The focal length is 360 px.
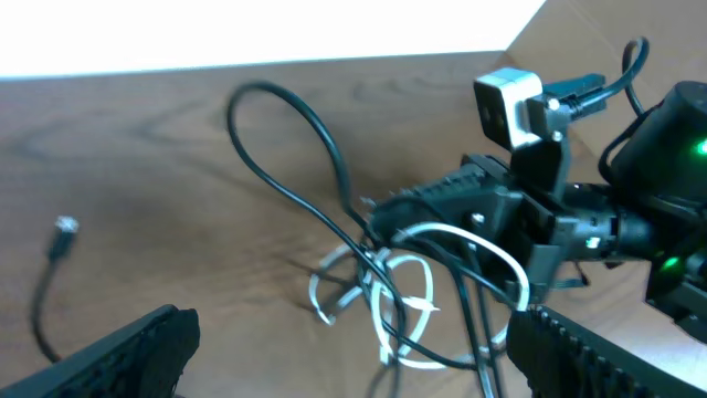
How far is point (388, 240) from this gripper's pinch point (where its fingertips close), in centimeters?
13.3

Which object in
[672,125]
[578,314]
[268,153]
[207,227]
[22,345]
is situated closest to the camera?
[672,125]

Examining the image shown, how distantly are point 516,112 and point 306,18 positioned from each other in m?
0.438

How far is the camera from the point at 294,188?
470 millimetres

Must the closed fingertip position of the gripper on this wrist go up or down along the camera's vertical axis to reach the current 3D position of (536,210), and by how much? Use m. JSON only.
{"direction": "up", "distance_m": 0.027}

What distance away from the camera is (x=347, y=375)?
1.235 ft

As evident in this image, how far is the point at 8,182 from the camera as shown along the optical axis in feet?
1.133

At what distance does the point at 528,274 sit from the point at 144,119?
1.477ft

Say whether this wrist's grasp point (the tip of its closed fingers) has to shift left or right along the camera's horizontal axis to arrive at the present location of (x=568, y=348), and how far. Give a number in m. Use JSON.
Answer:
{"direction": "right", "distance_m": 0.048}

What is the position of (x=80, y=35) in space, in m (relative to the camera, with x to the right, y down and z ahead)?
(-0.312, -0.185, 0.401)

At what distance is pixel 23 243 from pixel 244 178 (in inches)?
8.54

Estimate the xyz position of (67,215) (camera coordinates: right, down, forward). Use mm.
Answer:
(-285, 15, 351)

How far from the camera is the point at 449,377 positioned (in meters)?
0.418

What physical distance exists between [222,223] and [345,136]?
0.771ft

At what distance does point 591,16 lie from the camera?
2.530 feet

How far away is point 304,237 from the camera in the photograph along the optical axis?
440 mm

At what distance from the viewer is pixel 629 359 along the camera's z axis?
6.6cm

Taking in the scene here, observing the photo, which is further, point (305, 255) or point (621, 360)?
point (305, 255)

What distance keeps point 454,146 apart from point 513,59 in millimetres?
456

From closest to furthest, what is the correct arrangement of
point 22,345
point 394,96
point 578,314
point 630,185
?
point 630,185, point 22,345, point 578,314, point 394,96

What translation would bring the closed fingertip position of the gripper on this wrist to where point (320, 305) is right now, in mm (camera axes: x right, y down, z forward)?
(-39, 86, 309)

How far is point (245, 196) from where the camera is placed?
1.435ft

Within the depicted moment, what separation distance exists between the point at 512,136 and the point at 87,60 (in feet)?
1.602

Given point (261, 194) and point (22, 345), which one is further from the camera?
point (261, 194)

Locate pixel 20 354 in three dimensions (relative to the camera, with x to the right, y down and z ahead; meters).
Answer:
(-0.271, 0.125, 0.287)

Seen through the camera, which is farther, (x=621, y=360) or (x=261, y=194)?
(x=261, y=194)

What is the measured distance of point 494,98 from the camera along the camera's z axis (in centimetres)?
21.0
